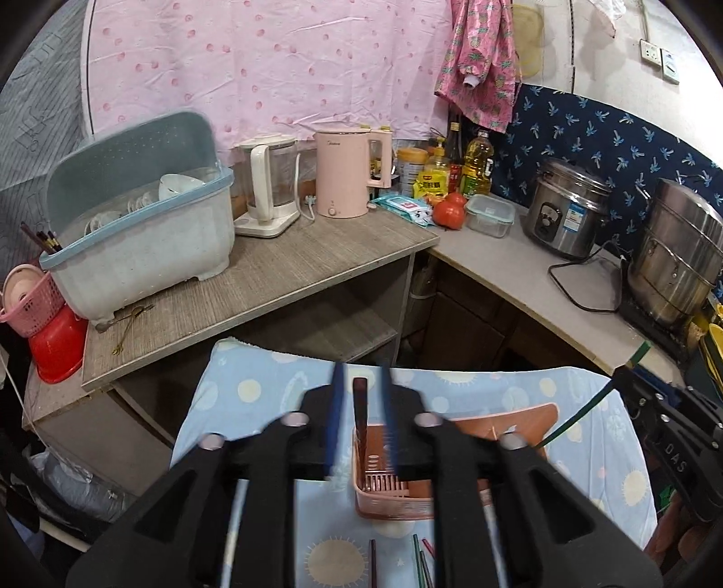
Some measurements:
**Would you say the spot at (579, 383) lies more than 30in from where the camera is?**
no

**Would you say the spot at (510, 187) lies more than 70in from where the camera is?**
no

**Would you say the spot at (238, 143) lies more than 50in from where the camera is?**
no

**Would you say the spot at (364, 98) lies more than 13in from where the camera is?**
yes

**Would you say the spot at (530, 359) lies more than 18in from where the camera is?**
yes

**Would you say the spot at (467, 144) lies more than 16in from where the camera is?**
yes

